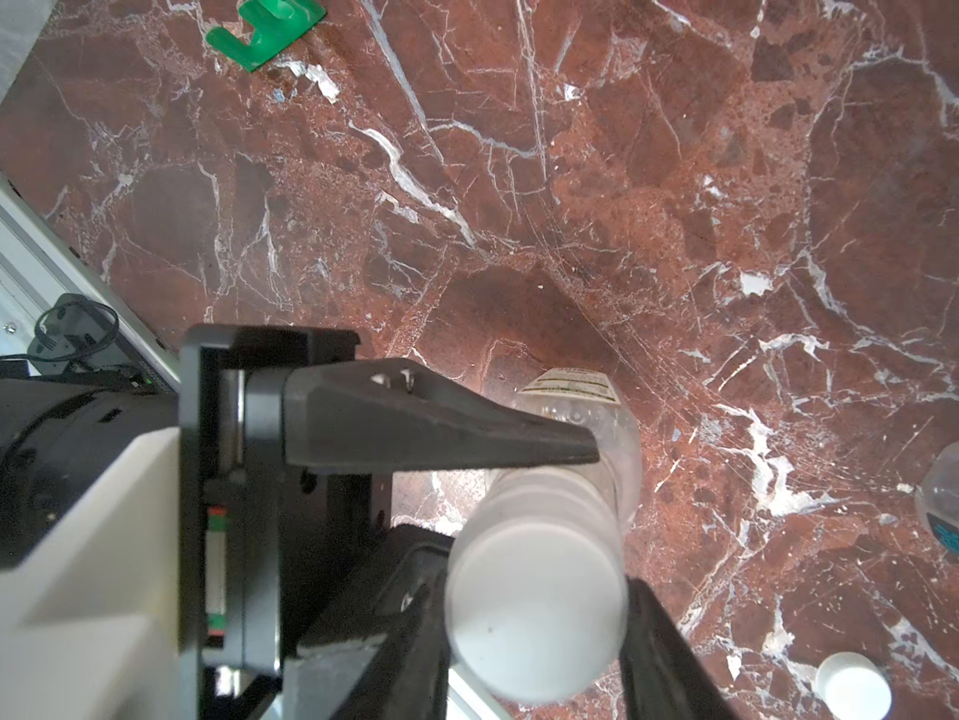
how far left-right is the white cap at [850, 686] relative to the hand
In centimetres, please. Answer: 21 cm to the right
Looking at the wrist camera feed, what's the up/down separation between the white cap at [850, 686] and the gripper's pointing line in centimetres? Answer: 21 cm down
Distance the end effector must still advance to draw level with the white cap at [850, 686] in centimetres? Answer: 9 cm
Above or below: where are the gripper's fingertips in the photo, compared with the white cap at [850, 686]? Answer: above
